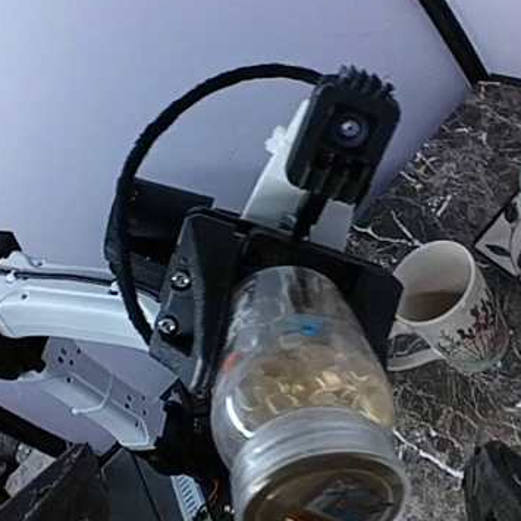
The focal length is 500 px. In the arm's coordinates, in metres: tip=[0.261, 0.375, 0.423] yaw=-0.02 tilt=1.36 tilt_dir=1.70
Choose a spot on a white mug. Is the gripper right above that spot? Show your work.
White mug: pixel (432, 292)
Spot straight below the gripper: (287, 474)
Offset right in the picture ≈ -0.045 m, after correcting for the viewing angle (in raw pixels, the point is right of the landing spot)
Offset up in the picture ≈ 0.293 m
Picture right, in the arm's axes = (cos(yaw), sin(yaw)) = (cos(-0.02), sin(-0.02)) = (1.000, -0.020)
Picture up, in the arm's axes = (-sin(yaw), cos(yaw)) = (0.020, 1.000)
Move = offset right × picture right + offset up × picture up = -0.045 × (1.000, -0.020) + 0.293 × (0.020, 1.000) = (-0.039, 0.294) m
Goal = tip + move = (0.261, 0.375) + (-0.039, 0.294) = (0.222, 0.669) m
Length of the move = √((-0.039)² + 0.294²) = 0.297 m
Lined up (within 0.02 m)? 0.297 ≥ 0.02, so no
